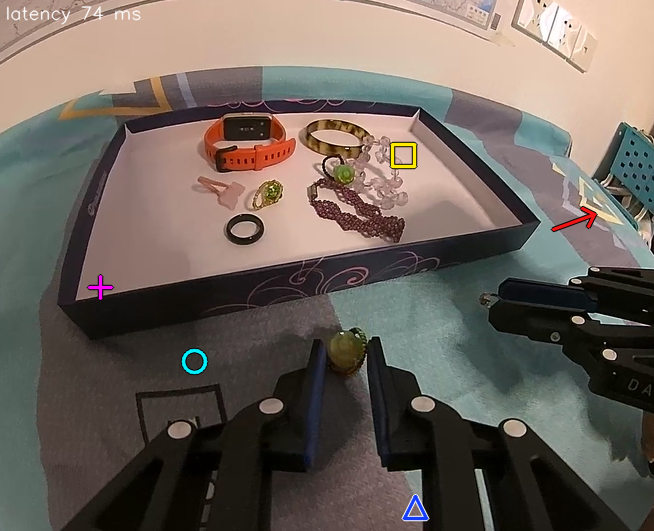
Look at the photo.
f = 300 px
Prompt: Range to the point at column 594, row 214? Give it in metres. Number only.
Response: 0.289

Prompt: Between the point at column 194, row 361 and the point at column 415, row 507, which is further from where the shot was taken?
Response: point at column 194, row 361

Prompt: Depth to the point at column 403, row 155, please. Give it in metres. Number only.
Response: 0.261

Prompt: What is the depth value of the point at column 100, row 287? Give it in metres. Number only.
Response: 0.124

